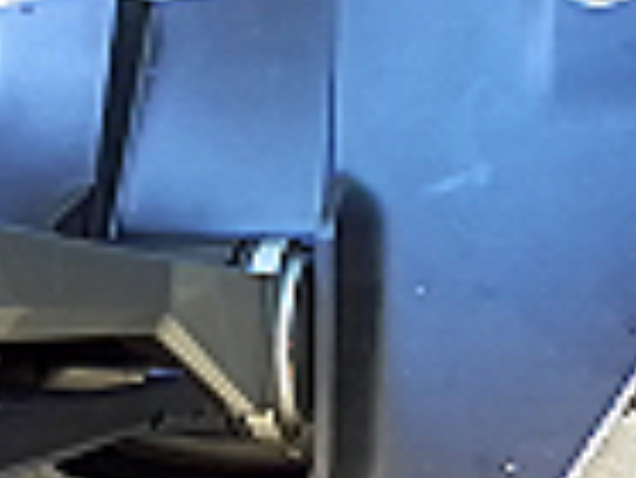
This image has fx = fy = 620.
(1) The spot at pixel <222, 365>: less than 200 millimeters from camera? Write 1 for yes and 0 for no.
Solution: 0
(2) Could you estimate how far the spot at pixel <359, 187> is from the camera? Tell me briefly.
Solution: It's roughly 425 millimeters from the lens.
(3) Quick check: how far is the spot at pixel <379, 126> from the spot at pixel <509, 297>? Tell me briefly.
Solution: It comes to 145 millimeters.
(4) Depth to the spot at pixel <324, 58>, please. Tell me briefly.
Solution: 507 millimeters or so.
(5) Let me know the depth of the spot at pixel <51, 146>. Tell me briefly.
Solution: Around 517 millimeters.
